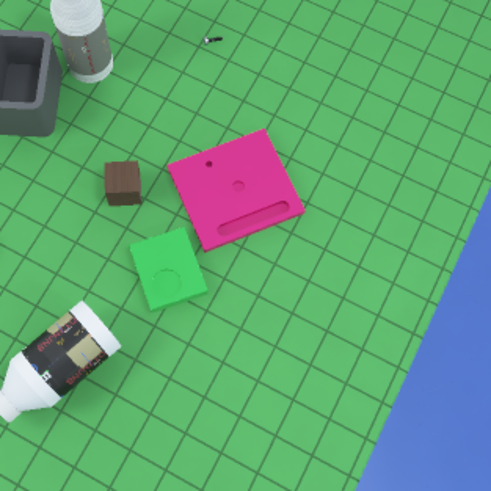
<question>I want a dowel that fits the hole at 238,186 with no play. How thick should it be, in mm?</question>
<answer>about 13 millimeters</answer>
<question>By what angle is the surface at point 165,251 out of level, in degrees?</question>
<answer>about 0 degrees</answer>
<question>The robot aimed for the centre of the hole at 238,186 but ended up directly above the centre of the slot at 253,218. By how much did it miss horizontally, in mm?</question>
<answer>about 39 millimeters</answer>
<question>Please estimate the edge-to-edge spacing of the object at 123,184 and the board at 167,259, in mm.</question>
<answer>about 44 millimeters</answer>
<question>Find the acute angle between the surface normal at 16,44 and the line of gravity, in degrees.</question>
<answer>about 89 degrees</answer>
